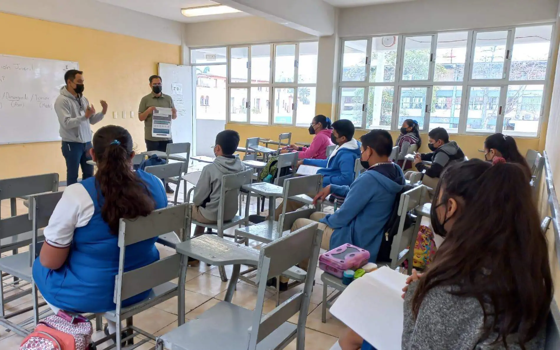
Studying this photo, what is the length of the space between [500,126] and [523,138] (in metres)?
0.38

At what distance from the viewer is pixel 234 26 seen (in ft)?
24.9

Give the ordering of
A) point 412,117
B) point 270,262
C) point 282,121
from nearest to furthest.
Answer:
point 270,262, point 412,117, point 282,121

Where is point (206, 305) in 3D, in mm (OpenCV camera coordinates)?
(-472, 833, 2383)

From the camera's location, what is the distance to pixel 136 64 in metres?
6.93

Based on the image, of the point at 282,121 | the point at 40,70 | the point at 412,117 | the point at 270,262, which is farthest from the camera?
the point at 282,121

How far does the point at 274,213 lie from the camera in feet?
9.98

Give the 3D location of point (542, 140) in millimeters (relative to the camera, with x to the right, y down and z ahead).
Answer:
(3808, -505, 5410)

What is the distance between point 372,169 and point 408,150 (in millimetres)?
3804

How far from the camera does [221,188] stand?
8.59 ft

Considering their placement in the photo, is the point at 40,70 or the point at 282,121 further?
the point at 282,121

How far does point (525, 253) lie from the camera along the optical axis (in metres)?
0.85

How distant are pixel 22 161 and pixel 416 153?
5599mm

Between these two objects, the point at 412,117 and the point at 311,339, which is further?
the point at 412,117

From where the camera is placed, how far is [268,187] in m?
2.98

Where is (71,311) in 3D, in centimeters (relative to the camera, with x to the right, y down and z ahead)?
(-85, 56, 152)

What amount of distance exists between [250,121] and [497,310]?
7.42 m

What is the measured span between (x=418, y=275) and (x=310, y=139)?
20.4 ft

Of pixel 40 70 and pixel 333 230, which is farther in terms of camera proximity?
pixel 40 70

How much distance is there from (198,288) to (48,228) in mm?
1360

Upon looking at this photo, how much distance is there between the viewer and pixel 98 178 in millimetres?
1472

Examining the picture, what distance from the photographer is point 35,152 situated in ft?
18.2

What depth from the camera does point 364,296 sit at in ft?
3.91
